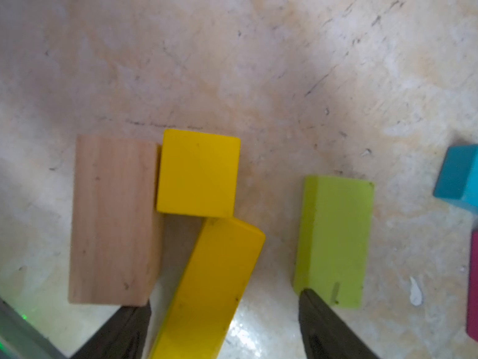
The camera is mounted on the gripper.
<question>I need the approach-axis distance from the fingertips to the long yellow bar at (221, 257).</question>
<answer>Around 1 centimeter forward.</answer>
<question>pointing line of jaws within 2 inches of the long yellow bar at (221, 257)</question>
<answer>yes</answer>
